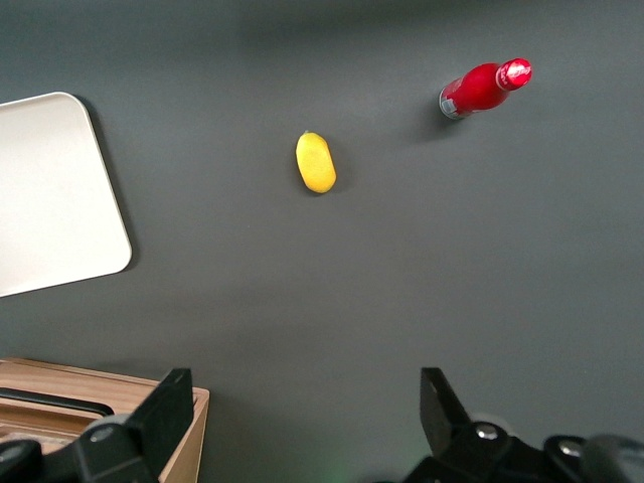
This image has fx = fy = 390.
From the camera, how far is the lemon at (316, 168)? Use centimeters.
Around 52.7cm
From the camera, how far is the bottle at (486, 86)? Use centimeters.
Around 41.7cm
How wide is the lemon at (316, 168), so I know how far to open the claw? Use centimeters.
Around 4.6cm
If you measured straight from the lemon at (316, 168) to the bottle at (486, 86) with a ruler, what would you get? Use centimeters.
Around 22.8cm
